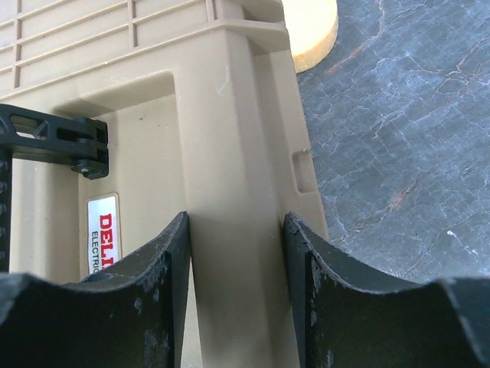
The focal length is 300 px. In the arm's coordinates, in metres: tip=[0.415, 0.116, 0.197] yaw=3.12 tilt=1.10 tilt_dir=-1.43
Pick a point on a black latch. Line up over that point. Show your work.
Black latch: pixel (36, 128)
Going straight down, the gripper lands at: (239, 220)
Gap right in the image: about -0.098 m
Gap up in the image: about 0.049 m
Image right, in the arm's axes = (cos(yaw), sin(yaw)) = (cos(3.12), sin(3.12)) = (-1.000, 0.022)
Image up, in the arm's axes = (-sin(yaw), cos(yaw)) = (-0.022, -1.000)
Move = gap right * image right + gap up * image up = -0.098 * (-1.000, 0.022) + 0.049 * (-0.022, -1.000) = (0.097, -0.051) m
Goal = tip + move = (0.415, 0.116) + (0.097, -0.051) = (0.512, 0.065) m
Distance to move = sqrt(0.097^2 + (-0.051)^2) = 0.110 m
Lined up already (within 0.02 m)? 0.110 >= 0.02, so no
